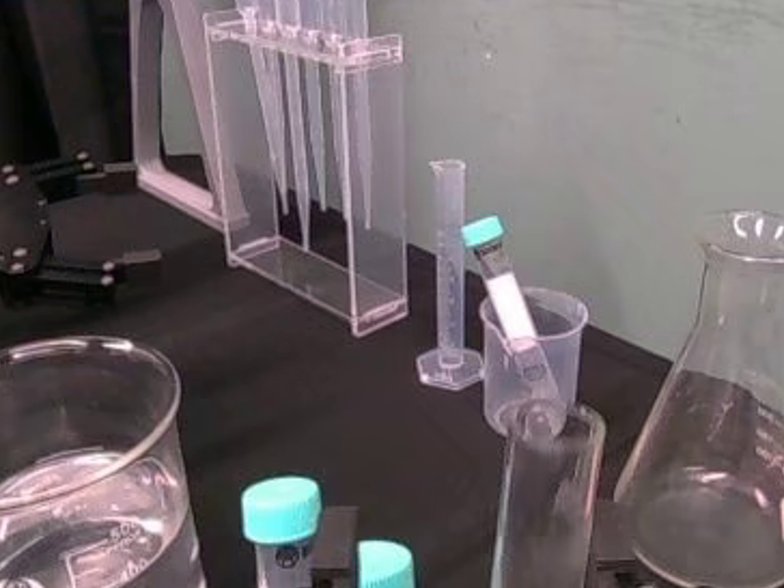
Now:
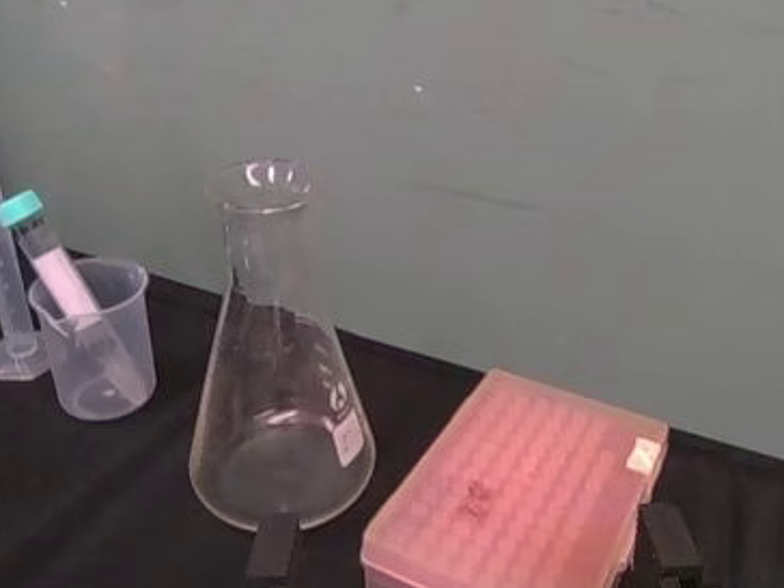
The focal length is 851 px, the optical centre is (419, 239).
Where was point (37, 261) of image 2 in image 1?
[490, 282]
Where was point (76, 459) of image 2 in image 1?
[499, 472]
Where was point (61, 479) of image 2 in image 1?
[485, 487]
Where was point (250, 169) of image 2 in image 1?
[738, 218]
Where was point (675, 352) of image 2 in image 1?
out of view
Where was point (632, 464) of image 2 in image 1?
out of view
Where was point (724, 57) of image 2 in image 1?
out of view
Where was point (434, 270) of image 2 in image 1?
out of view
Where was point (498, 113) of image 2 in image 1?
out of view
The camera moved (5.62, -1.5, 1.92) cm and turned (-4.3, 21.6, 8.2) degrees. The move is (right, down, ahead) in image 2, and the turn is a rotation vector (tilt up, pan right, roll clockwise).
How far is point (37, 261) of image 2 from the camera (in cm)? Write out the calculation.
In image 1: (490, 282)
Lens distortion: small
Without the rotation = (490, 282) rotated by (4.3, -21.6, -8.2) degrees = (164, 231)
Shift in x = 164 - 37 = 127 px
Pixels from centre = 164 - 419 = -255 px
Depth = (focal length × move right - pixels from centre × move ahead) / shift = (851 × 5.62 - (-255) × 1.92) / 127 = (4782.62 - (-489.6)) / 127 = 5272.22 / 127 = 41.5 cm
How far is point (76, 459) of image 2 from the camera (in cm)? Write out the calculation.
In image 1: (499, 472)
Lens distortion: small
Without the rotation = (499, 472) rotated by (4.3, -21.6, -8.2) degrees = (203, 419)
Shift in x = 203 - 76 = 127 px
Pixels from centre = 203 - 419 = -216 px
Depth = (focal length × move right - pixels from centre × move ahead) / shift = (851 × 5.62 - (-216) × 1.92) / 127 = (4782.62 - (-414.72)) / 127 = 5197.34 / 127 = 40.9 cm
